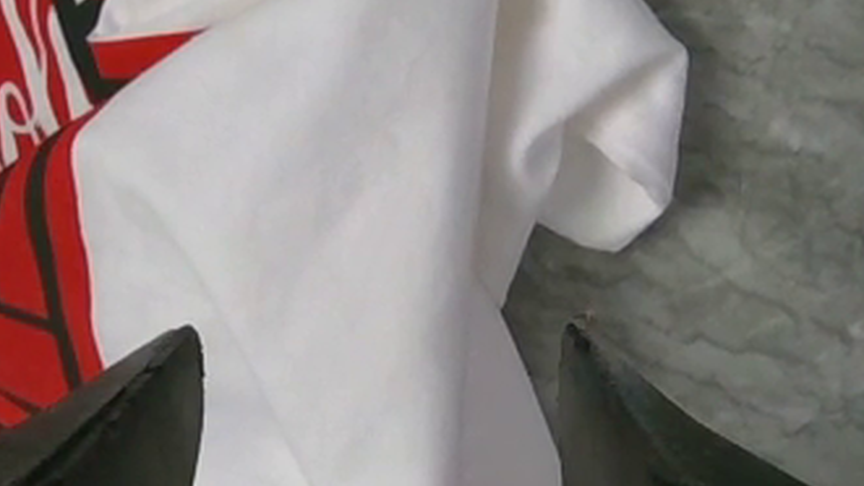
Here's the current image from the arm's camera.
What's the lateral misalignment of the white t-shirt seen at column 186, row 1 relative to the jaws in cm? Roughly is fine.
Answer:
left by 5 cm
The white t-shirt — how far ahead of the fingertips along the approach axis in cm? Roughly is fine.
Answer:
13 cm
